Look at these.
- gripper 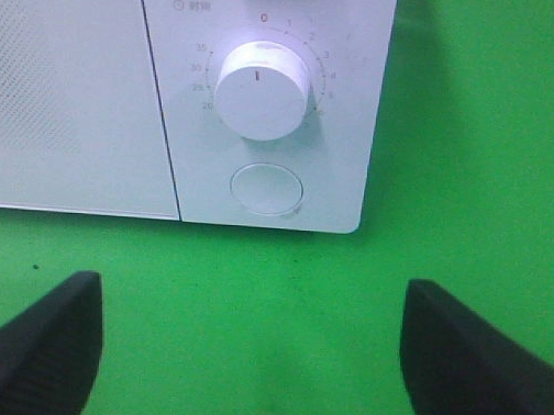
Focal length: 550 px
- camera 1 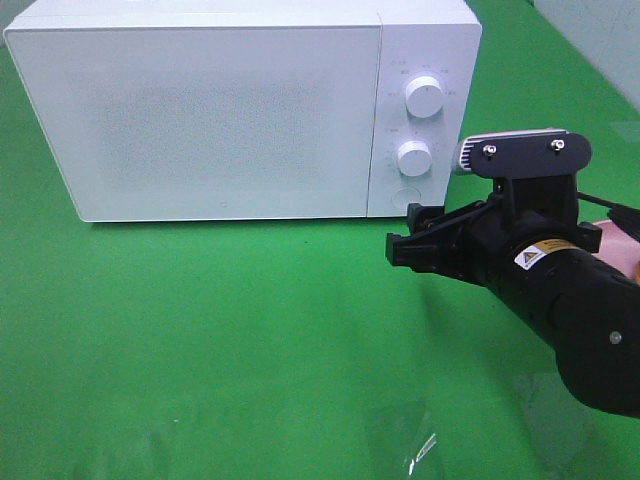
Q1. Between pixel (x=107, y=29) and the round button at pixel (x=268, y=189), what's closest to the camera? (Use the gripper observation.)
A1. pixel (x=107, y=29)

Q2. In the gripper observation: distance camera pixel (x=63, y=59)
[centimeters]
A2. approx. 22.2 cm

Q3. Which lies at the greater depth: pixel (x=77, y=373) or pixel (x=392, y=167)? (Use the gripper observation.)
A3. pixel (x=392, y=167)

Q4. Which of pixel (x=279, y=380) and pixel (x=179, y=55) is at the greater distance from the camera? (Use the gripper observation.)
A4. pixel (x=279, y=380)

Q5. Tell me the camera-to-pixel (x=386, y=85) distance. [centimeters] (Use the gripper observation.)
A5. approx. 41.1 cm

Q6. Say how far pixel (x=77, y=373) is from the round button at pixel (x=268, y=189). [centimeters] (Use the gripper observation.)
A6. approx. 17.1 cm

